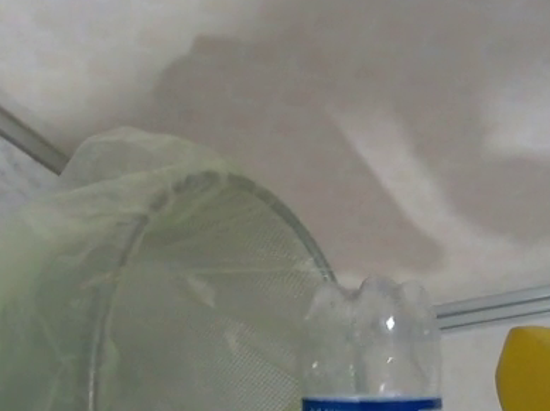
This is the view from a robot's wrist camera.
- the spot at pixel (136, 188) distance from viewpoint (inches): 10.7
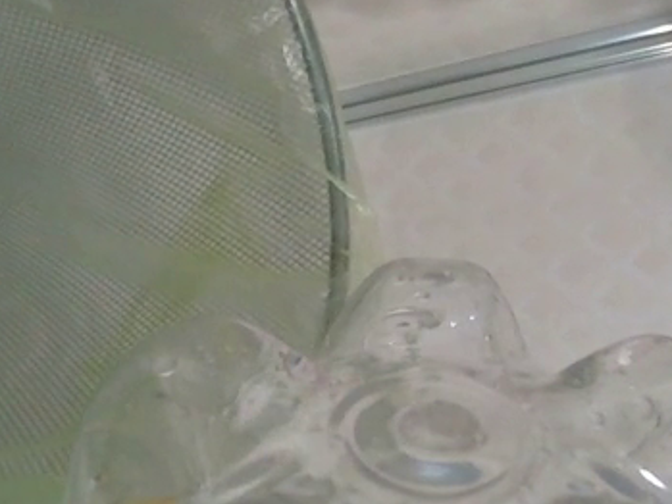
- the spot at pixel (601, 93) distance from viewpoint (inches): 29.2
